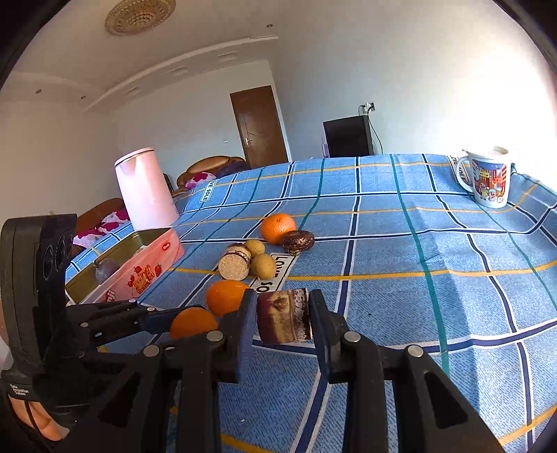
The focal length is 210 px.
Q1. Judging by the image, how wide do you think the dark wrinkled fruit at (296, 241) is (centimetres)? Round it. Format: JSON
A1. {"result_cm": 4}

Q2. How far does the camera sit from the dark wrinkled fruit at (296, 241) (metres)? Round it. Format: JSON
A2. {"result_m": 0.24}

